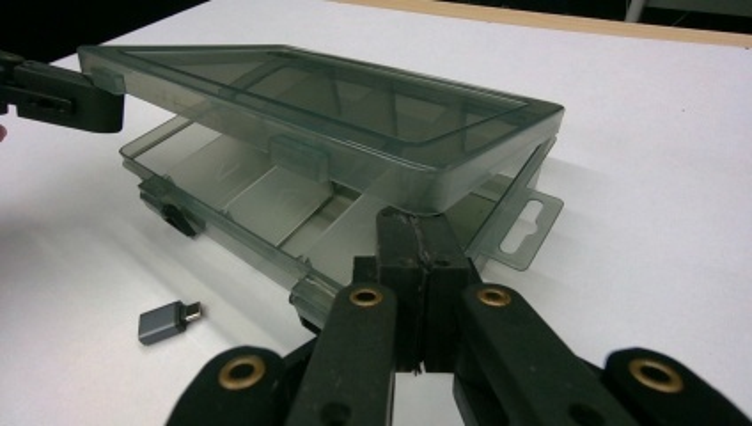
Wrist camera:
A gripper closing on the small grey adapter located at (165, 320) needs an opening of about 14 mm.
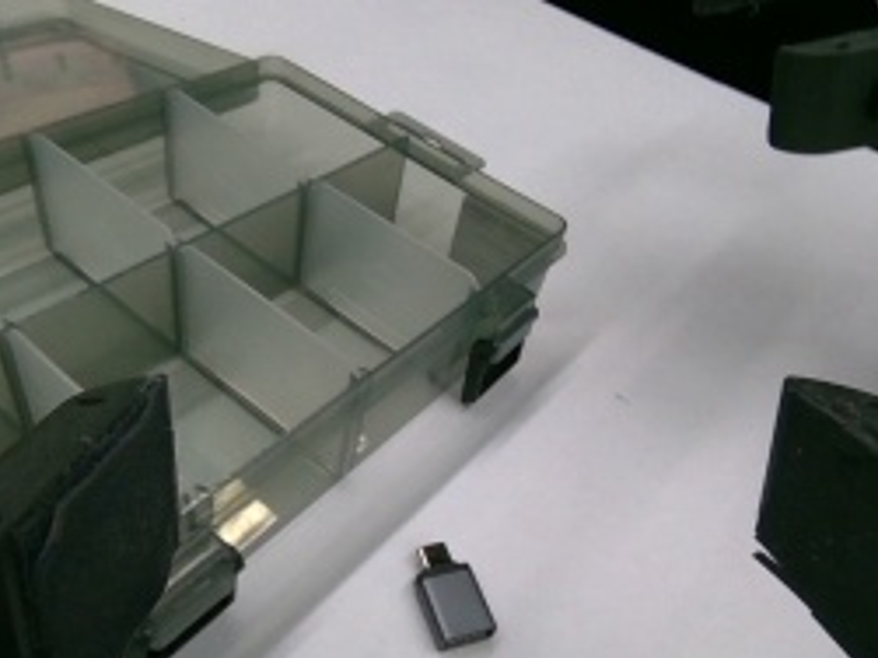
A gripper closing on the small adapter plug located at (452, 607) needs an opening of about 15 mm.
